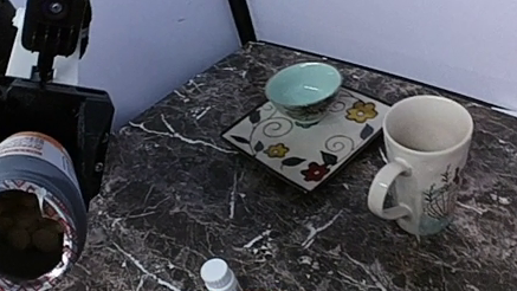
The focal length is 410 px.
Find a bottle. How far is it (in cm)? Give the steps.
Pixel: (218, 276)
Edges: (206, 284), (232, 272)
Apparent span = √((232 - 206)² + (284 - 272)²) = 29 px
Real span ≈ 2.9 cm
Depth = focal length × real span / apparent span = 410 × 2.9 / 29 = 41.0 cm
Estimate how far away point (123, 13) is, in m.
0.776
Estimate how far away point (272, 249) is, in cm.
47.1
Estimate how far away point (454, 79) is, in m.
0.624
